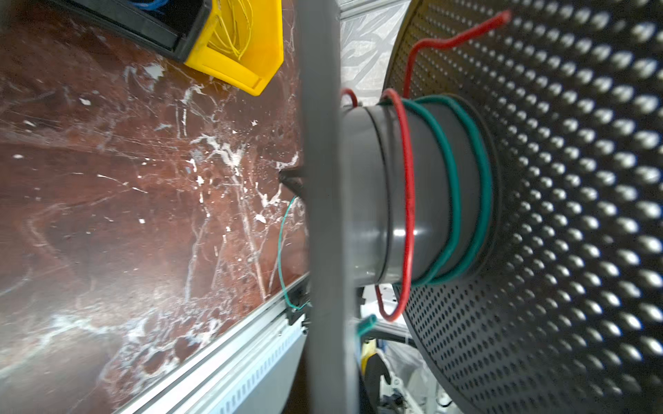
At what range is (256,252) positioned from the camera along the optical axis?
420mm

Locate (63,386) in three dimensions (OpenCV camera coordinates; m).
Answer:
(-0.235, 0.149, 0.205)

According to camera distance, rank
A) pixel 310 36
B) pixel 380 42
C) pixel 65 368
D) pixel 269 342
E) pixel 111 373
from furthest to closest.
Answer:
pixel 380 42
pixel 269 342
pixel 111 373
pixel 65 368
pixel 310 36

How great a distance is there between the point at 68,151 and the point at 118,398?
0.235 meters

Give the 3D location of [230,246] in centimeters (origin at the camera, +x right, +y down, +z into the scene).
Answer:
(-15.7, 6.0, 36.7)

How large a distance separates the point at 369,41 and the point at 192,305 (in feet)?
2.765

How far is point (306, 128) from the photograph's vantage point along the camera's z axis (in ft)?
0.154

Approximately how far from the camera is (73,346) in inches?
8.25

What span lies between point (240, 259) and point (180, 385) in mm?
165

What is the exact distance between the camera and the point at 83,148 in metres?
0.211

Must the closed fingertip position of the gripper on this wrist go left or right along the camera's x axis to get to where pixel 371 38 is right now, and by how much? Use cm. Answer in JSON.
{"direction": "right", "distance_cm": 13.6}

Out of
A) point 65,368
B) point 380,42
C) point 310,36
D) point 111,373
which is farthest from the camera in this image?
point 380,42

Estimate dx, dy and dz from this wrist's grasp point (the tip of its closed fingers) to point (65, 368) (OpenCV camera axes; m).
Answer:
(-0.234, 0.084, 0.111)

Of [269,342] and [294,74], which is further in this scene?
[294,74]

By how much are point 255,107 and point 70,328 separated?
1.138 ft

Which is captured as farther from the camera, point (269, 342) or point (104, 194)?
point (269, 342)

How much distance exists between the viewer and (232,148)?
365mm

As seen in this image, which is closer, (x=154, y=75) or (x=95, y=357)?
(x=95, y=357)

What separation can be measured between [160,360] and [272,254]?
0.719ft

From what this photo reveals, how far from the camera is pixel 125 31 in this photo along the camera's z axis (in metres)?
0.211

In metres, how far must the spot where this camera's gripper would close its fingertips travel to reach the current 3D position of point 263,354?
0.426

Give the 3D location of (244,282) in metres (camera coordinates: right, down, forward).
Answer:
(-0.146, 0.121, 0.396)

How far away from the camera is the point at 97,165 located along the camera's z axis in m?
0.221

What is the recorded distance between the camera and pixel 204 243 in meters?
0.325

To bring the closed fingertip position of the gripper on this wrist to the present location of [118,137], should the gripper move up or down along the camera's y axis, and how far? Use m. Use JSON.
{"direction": "up", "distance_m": 0.116}

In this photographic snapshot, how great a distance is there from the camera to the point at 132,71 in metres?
0.244
